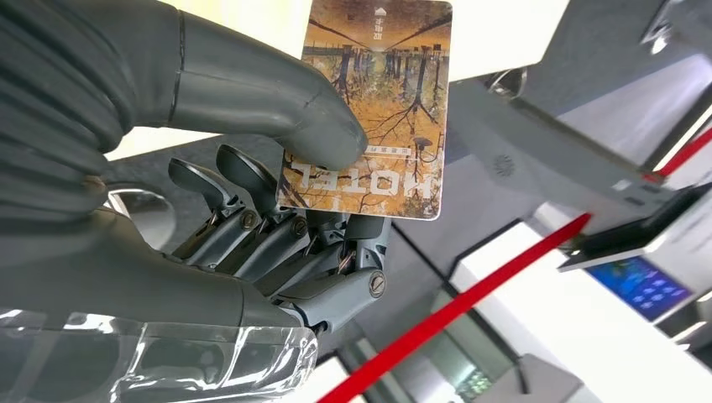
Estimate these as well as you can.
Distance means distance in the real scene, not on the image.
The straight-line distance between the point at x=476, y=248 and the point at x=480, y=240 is 0.09 metres.
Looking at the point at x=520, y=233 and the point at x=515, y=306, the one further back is the point at x=520, y=233.
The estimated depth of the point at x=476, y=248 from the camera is 3.56 metres.
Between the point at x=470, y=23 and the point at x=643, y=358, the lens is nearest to the point at x=470, y=23.
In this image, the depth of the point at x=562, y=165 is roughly 1.23 metres.
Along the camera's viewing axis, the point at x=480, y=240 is 3.57 metres out.
